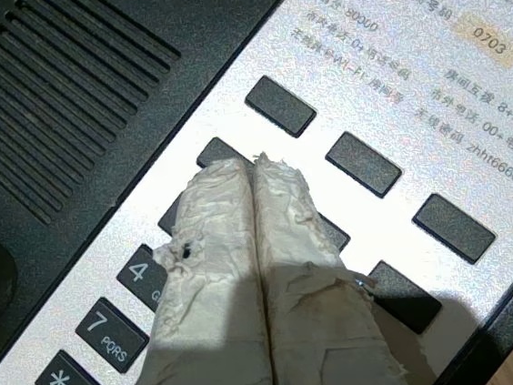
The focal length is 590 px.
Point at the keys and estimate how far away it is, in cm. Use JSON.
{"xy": [277, 105], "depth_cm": 13.1}
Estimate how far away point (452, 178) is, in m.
0.122
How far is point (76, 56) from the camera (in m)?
0.146
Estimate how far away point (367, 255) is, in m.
0.123
